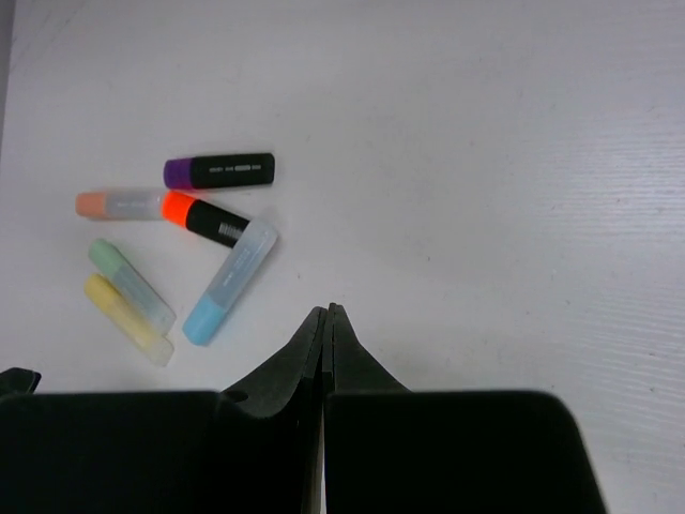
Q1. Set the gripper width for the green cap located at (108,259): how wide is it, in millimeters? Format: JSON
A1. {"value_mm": 26}

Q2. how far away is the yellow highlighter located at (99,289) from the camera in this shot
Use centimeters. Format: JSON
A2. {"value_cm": 38.5}

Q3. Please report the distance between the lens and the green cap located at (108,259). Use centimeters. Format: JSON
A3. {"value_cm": 38.2}

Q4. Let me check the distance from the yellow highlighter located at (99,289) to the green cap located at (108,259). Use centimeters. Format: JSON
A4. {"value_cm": 3.0}

